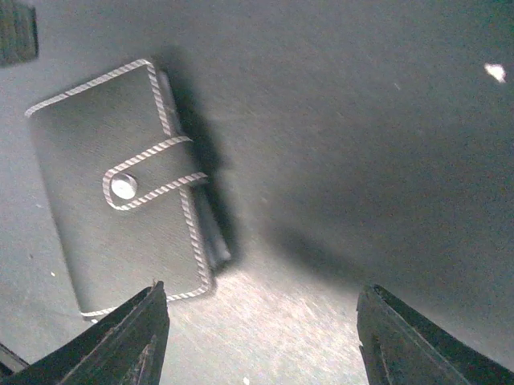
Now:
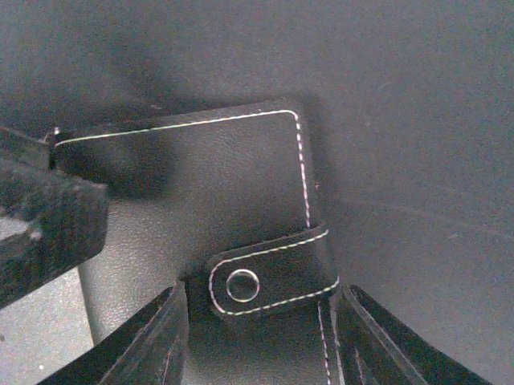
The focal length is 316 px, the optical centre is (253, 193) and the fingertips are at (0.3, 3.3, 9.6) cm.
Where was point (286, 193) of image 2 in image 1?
[148, 117]
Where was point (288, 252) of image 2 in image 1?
[153, 158]
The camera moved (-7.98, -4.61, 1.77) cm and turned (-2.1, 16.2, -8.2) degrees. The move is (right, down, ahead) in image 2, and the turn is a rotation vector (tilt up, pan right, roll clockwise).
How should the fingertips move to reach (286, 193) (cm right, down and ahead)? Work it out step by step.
Same point in image 1: (148, 117)
Lens distortion: small
Corrected for the turn = (148, 117) rotated by (2.1, -16.2, 8.2) degrees = (49, 69)
Shift in x = 49 - 286 = -237 px
Pixels from centre = 49 - 253 = -204 px
Depth = (focal length * move right - pixels from centre * move ahead) / shift = (316 * (-7.98) - (-204) * 1.77) / (-237) = (-2521.68 - (-361.08)) / (-237) = -2160.6 / (-237) = 9.1 cm
Right of the camera = (x - centre x) * depth / focal length = (286 - 253) * 9.1 / 316 = 1.0 cm
Down from the camera = (y - centre y) * depth / focal length = (193 - 193) * 9.1 / 316 = 0.0 cm
Offset = (right, down, depth) - fingertips = (1.0, 0.0, 9.1) - (0.3, 3.3, 9.6) = (0.7, -3.3, -0.5) cm
Would the fingertips close on that exact spot? no
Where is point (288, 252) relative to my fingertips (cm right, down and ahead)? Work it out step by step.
Same point in image 1: (153, 158)
Lens distortion: small
Corrected for the turn = (153, 158) rotated by (2.1, -16.2, 8.2) degrees = (49, 117)
Shift in x = 49 - 288 = -239 px
Pixels from centre = 49 - 253 = -204 px
Depth = (focal length * move right - pixels from centre * move ahead) / shift = (316 * (-7.98) - (-204) * 1.77) / (-239) = (-2521.68 - (-361.08)) / (-239) = -2160.6 / (-239) = 9.0 cm
Right of the camera = (x - centre x) * depth / focal length = (288 - 253) * 9.0 / 316 = 1.0 cm
Down from the camera = (y - centre y) * depth / focal length = (252 - 193) * 9.0 / 316 = 1.7 cm
Offset = (right, down, depth) - fingertips = (1.0, 1.7, 9.0) - (0.3, 3.3, 9.6) = (0.7, -1.6, -0.6) cm
Would the fingertips close on that exact spot? maybe
